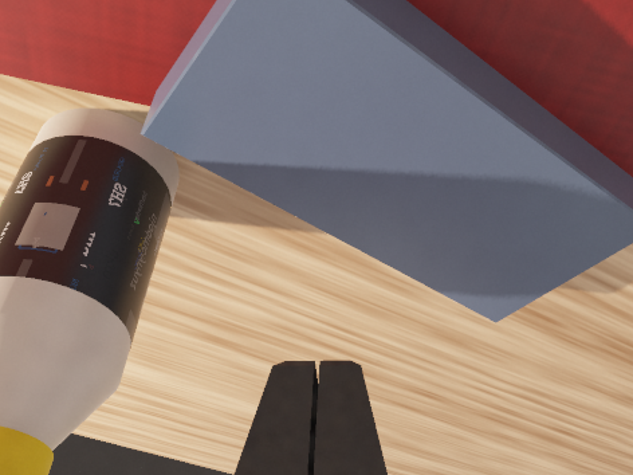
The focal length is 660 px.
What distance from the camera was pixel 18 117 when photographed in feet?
0.807

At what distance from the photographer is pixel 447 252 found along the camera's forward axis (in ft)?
0.812

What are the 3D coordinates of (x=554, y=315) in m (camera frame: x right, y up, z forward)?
(0.115, -0.038, 0.314)

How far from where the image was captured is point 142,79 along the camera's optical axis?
0.229 meters

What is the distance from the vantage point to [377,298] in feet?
1.027

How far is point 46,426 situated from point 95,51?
0.118 m

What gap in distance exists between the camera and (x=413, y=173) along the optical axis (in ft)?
0.719

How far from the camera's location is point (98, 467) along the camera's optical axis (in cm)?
254.2

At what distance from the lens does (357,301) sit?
31.6 cm

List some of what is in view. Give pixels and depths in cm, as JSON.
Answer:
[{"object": "bottle", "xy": [47, 307], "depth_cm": 18.6}, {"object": "box", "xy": [389, 133], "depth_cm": 20.7}]

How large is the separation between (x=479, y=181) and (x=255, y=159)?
7.5cm

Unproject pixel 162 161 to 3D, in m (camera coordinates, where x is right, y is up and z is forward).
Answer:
(-0.055, 0.027, 0.245)

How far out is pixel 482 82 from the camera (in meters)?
0.201
